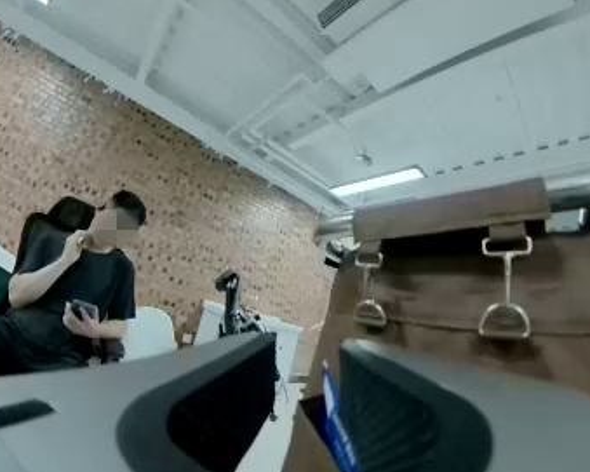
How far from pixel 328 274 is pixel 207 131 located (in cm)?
256.8

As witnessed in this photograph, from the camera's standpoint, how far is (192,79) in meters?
2.415

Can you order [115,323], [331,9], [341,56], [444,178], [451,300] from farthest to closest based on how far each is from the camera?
[444,178] > [341,56] > [331,9] > [115,323] > [451,300]

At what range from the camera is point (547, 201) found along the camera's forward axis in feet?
0.393

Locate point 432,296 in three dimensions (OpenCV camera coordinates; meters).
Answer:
(0.101, 0.047, 0.181)

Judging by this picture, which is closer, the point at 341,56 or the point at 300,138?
the point at 341,56

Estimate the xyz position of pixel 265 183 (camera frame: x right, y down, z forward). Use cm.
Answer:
(-39.3, -68.0, 338.7)

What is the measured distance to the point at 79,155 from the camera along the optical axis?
208.5 centimetres

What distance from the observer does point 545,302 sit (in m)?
0.120

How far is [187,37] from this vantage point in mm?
1919

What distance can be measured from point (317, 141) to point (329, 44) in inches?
45.69

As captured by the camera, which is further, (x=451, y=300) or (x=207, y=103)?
(x=207, y=103)

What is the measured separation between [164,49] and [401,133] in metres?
2.548

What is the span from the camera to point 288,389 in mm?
2816

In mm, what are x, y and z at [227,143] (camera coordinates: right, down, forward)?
(-826, -1093, 2990)

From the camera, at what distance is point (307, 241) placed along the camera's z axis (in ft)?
12.254

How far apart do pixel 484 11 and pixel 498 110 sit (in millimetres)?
1192

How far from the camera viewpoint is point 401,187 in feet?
10.468

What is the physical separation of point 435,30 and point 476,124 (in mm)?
1290

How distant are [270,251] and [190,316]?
1.228m

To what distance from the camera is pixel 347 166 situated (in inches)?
126.68

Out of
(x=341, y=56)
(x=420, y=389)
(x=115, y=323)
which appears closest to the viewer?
(x=420, y=389)
